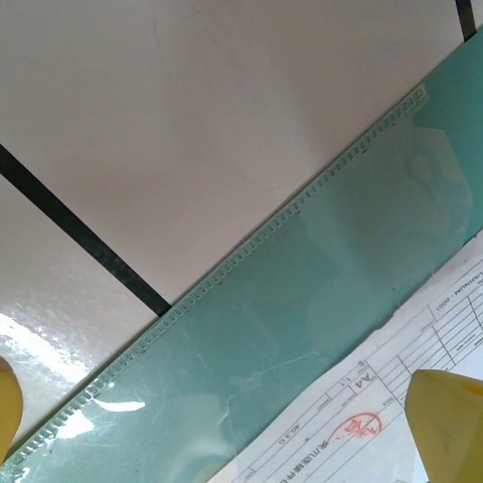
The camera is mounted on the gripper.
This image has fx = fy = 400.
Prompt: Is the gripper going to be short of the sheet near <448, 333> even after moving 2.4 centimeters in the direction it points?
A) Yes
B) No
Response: A)

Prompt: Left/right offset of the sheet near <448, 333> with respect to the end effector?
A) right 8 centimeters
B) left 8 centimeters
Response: A)

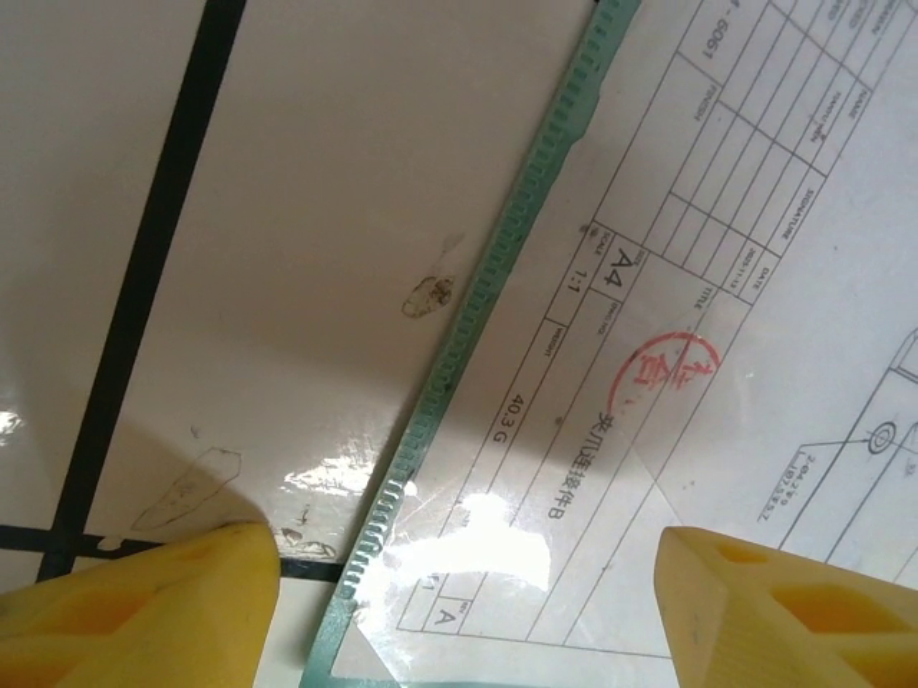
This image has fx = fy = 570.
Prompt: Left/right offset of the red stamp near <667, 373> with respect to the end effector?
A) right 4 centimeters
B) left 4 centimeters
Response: A)

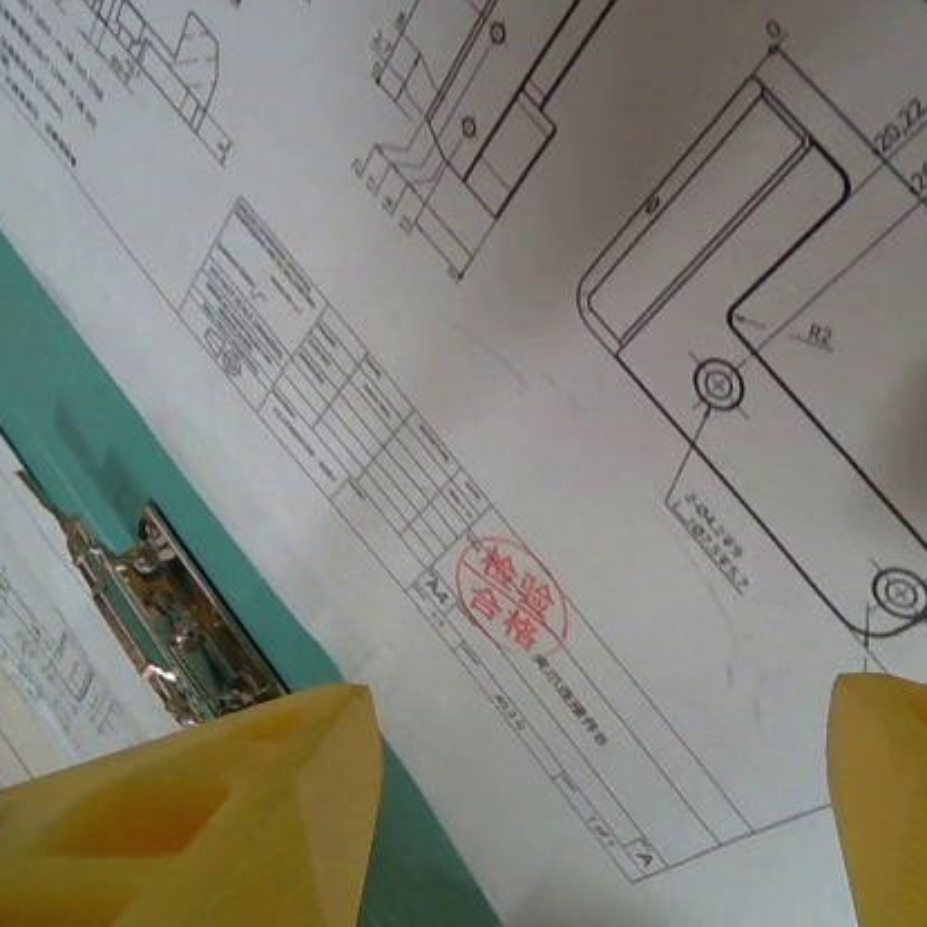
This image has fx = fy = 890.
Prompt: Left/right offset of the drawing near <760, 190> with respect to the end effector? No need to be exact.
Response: right 2 centimeters

